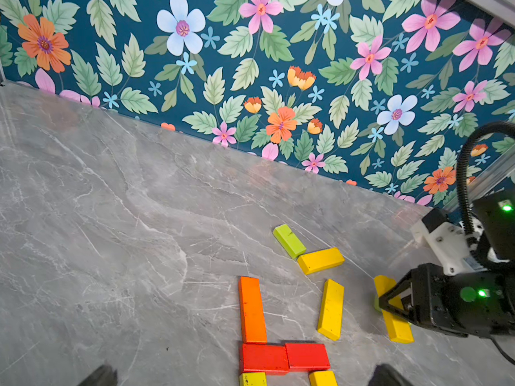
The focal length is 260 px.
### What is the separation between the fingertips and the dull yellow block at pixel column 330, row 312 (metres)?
0.336 meters.

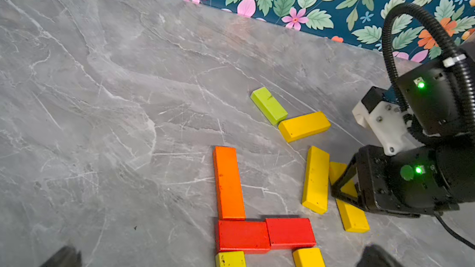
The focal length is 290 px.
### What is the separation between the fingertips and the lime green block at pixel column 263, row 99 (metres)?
0.380 meters.

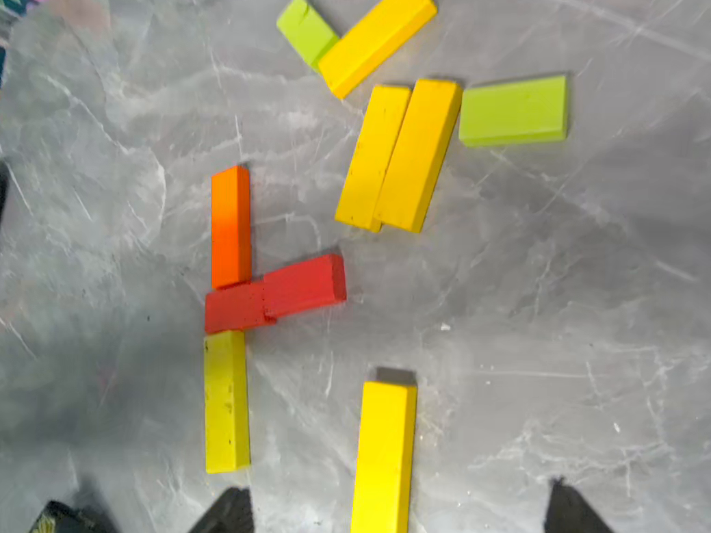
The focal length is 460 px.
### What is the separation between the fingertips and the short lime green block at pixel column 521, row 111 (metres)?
0.222 meters.

